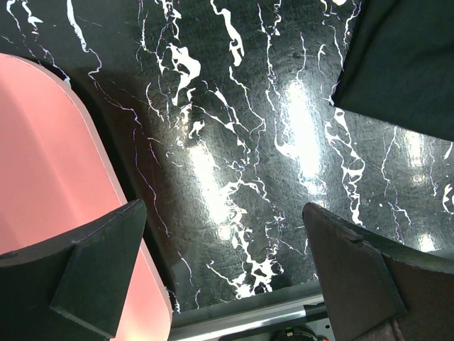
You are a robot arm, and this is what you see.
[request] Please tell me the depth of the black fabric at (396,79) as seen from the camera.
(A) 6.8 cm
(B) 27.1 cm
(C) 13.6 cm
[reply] (B)
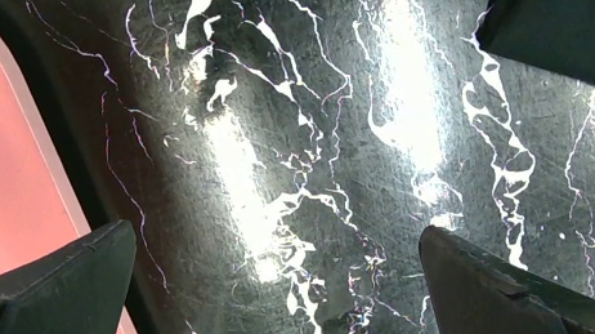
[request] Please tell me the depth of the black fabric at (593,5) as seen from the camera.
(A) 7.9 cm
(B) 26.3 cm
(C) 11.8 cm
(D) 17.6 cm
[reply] (B)
